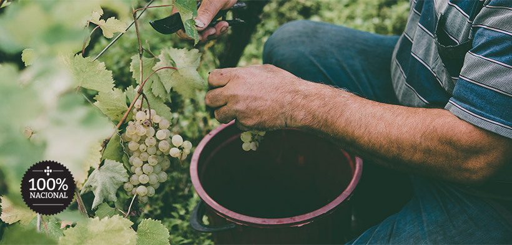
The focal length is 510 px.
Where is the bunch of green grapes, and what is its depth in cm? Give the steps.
Location: (150, 151)
Opposite edges: (146, 202), (153, 110)
Size in the image = sqrt((153 - 146)^2 + (202 - 110)^2) = 92 px
Actual size: about 13.9 cm
Distance from the camera = focal length * actual size / size in the image = 510 * 13.9 / 92 = 77.1 cm
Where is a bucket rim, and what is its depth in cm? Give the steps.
Location: (270, 221)
Opposite edges: (192, 184), (347, 199)
Size in the image = sqrt((347 - 192)^2 + (199 - 184)^2) = 156 px
Actual size: about 26.2 cm
Distance from the camera = focal length * actual size / size in the image = 510 * 26.2 / 156 = 85.7 cm
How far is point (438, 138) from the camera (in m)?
0.748
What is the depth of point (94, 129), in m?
0.442
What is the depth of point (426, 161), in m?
0.773
